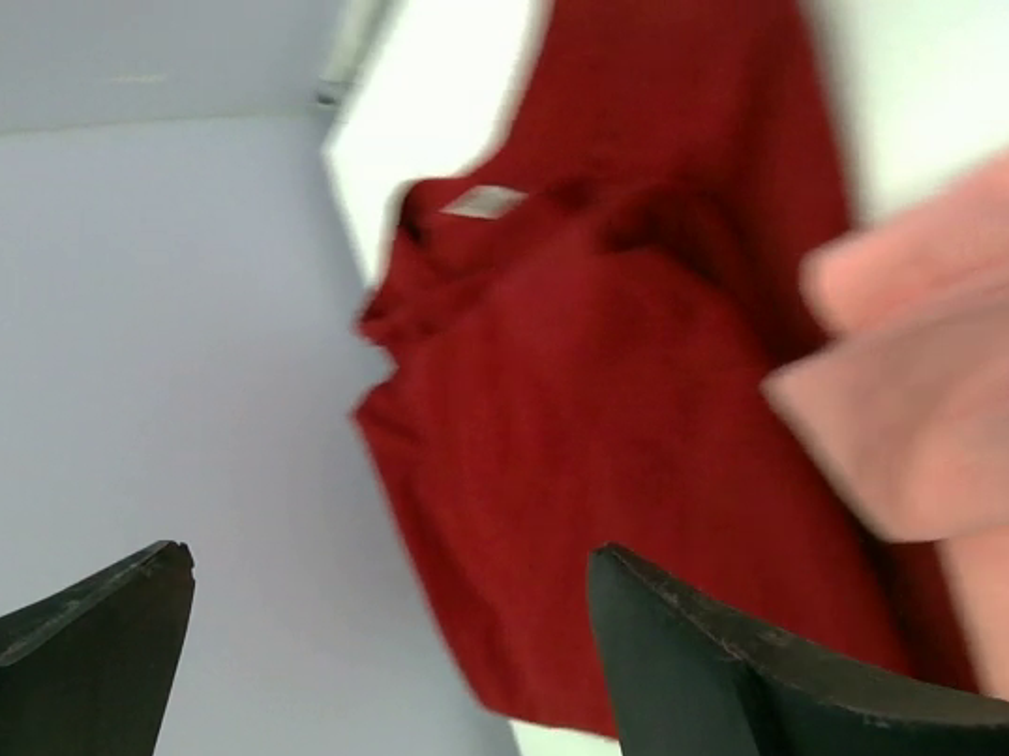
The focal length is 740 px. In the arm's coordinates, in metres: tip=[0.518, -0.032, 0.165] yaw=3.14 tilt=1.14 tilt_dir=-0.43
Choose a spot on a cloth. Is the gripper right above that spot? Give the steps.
Cloth: pixel (586, 338)
Where the gripper would land: (780, 424)
Error right in the picture ≈ -0.059 m
Error up in the picture ≈ 0.009 m
Picture right, in the arm's axes = (cos(yaw), sin(yaw)) = (cos(3.14), sin(3.14)) = (-1.000, 0.002)
Picture up, in the arm's axes = (-sin(yaw), cos(yaw)) = (-0.002, -1.000)
Move = error right × picture right + error up × picture up = -0.059 × (-1.000, 0.002) + 0.009 × (-0.002, -1.000) = (0.059, -0.009) m
Goal = tip + move = (0.518, -0.032) + (0.059, -0.009) = (0.577, -0.041) m
Distance to move = √(0.059² + (-0.009)²) = 0.060 m
Lined up (within 0.02 m)? 0.060 ≥ 0.02, so no
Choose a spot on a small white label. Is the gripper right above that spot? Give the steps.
Small white label: pixel (486, 201)
Where the gripper would land: (780, 424)
Error right in the picture ≈ -0.152 m
Error up in the picture ≈ 0.036 m
Picture right, in the arm's axes = (cos(yaw), sin(yaw)) = (cos(3.14), sin(3.14)) = (-1.000, 0.002)
Picture up, in the arm's axes = (-sin(yaw), cos(yaw)) = (-0.002, -1.000)
Move = error right × picture right + error up × picture up = -0.152 × (-1.000, 0.002) + 0.036 × (-0.002, -1.000) = (0.152, -0.036) m
Goal = tip + move = (0.518, -0.032) + (0.152, -0.036) = (0.670, -0.068) m
Distance to move = √(0.152² + (-0.036)²) = 0.156 m
Lined up (within 0.02 m)? 0.156 ≥ 0.02, so no
